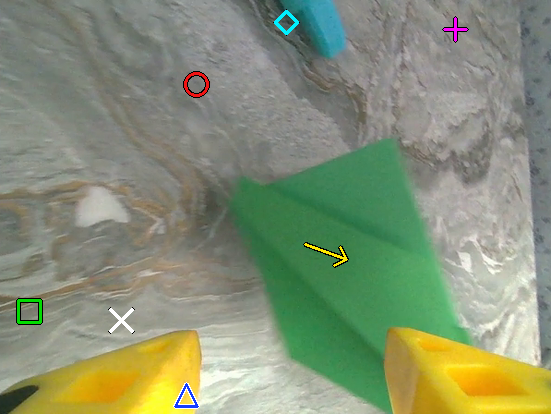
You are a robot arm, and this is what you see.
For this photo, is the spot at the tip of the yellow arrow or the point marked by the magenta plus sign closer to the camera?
The spot at the tip of the yellow arrow
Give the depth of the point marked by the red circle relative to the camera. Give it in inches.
7.7 in
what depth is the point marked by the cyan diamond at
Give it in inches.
9.3 in
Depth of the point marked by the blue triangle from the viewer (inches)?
3.2 in
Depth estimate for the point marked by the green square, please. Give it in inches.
5.7 in
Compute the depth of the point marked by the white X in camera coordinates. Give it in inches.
6.6 in
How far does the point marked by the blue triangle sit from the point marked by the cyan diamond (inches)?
8.9 in
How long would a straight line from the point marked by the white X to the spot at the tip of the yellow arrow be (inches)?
4.2 in
